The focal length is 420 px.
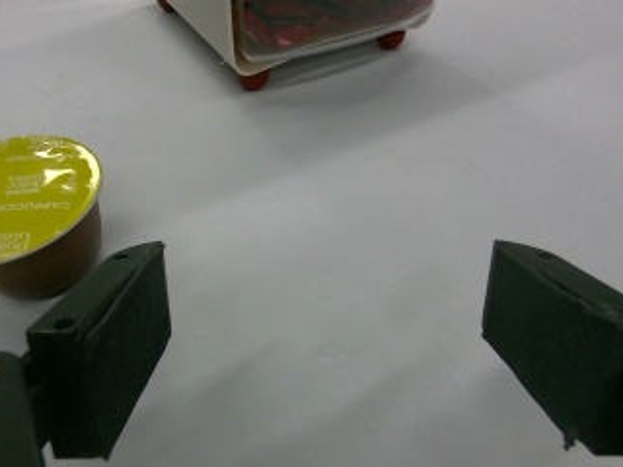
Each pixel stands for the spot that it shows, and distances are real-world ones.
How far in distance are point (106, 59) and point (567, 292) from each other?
258 mm

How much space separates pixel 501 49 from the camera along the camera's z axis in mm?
265

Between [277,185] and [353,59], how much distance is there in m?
0.118

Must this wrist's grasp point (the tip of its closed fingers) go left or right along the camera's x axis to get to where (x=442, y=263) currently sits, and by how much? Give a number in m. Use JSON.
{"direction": "right", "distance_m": 0.042}

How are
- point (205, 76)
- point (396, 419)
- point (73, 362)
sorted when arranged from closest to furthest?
point (73, 362), point (396, 419), point (205, 76)

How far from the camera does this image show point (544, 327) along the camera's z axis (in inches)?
3.12

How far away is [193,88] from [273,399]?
0.558ft

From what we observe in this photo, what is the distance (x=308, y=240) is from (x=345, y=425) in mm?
66

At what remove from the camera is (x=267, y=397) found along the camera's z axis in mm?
118

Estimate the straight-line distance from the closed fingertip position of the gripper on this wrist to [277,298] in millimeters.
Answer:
33

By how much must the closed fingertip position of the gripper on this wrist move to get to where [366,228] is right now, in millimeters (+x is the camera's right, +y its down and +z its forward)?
(16, -9, 48)

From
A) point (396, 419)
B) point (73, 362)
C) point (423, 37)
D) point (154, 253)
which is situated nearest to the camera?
point (73, 362)

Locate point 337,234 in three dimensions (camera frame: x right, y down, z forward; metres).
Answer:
(0.010, 0.000, 0.159)

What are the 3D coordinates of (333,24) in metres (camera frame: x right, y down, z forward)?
(0.011, -0.101, 0.203)

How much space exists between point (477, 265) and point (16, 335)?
0.153m

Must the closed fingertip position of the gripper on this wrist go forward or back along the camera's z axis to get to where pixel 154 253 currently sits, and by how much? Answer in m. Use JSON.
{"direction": "back", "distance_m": 0.025}

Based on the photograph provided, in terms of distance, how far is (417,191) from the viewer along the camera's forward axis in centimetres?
17.6

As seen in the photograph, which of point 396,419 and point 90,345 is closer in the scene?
point 90,345

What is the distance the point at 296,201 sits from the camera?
0.554ft

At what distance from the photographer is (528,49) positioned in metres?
0.266

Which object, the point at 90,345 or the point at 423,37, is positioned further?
the point at 423,37

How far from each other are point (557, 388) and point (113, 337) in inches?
3.06

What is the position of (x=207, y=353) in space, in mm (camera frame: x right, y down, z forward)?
(-31, 36, 125)

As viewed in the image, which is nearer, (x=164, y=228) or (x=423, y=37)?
(x=164, y=228)

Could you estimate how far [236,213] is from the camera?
16.4cm

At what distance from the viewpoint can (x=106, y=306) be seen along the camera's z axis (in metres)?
0.070

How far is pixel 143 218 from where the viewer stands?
0.159 metres
